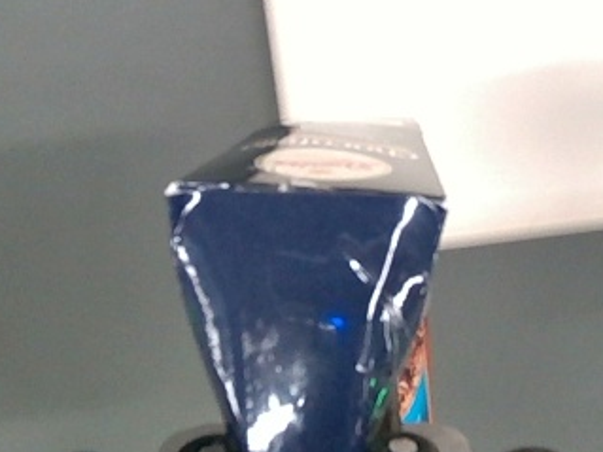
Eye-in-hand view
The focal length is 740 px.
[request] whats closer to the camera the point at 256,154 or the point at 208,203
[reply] The point at 208,203.
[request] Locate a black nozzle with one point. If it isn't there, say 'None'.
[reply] None
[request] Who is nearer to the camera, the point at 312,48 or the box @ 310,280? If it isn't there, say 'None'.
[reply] The box @ 310,280.
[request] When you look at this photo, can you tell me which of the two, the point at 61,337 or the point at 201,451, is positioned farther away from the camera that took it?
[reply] The point at 61,337.
